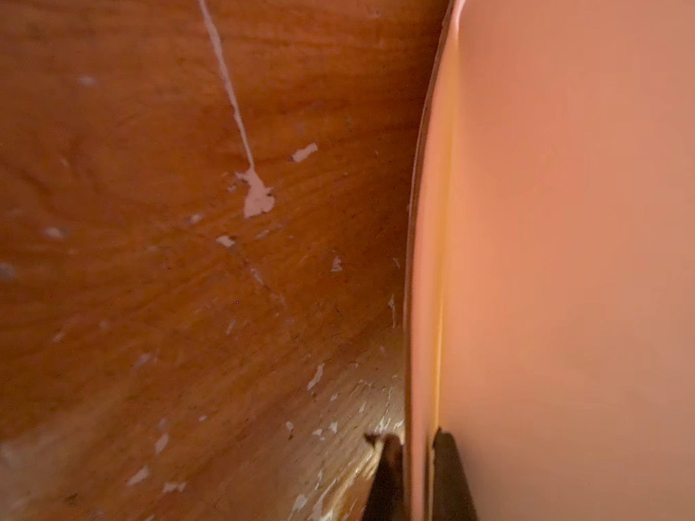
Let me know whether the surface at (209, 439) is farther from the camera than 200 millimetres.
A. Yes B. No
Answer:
B
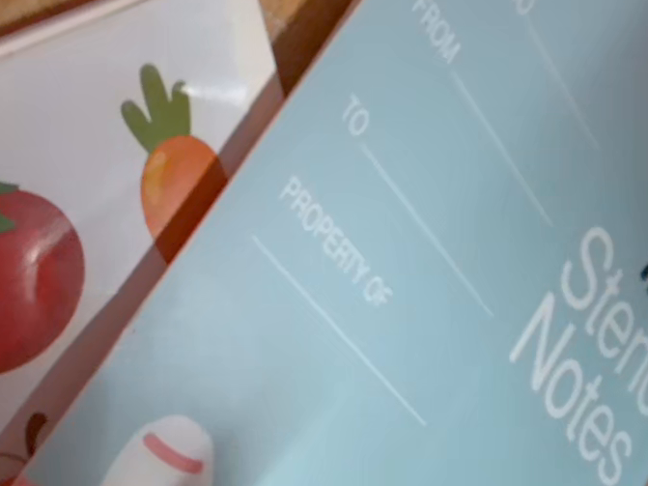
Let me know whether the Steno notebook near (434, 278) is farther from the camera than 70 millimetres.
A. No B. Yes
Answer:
B
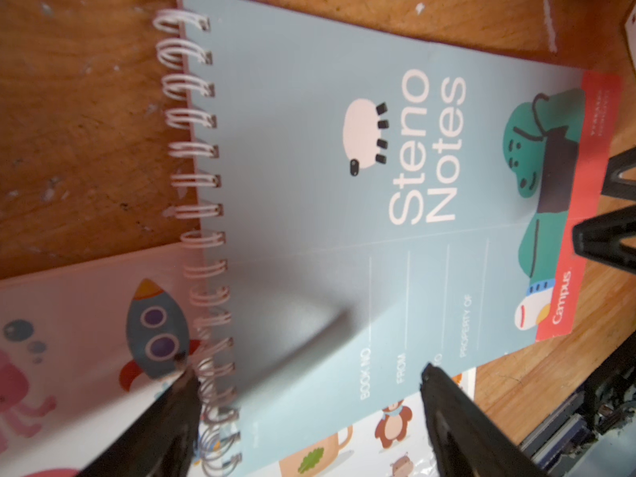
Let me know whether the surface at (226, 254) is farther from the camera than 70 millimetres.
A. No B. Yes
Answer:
B
